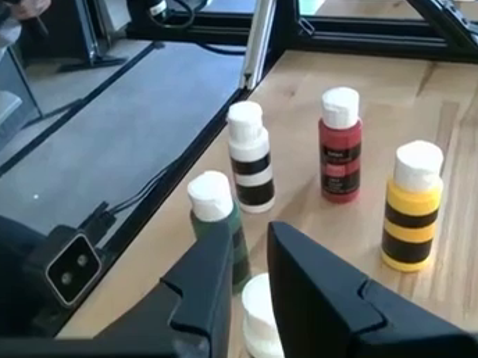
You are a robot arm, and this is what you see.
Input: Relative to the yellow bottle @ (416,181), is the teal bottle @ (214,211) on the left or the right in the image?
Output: Left.
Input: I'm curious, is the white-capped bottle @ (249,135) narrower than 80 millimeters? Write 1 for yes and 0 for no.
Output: 1
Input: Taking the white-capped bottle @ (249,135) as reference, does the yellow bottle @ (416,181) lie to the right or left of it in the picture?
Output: Right.
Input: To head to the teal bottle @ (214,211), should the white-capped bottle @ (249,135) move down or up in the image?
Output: Down.
